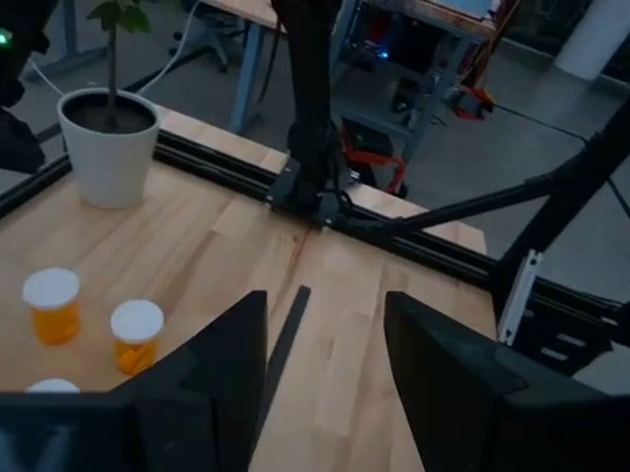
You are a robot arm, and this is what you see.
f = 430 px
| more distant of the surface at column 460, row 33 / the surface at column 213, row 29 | surface at column 213, row 29 |
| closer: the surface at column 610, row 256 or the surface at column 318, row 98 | surface at column 318, row 98 |
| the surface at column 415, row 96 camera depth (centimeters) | 321 |
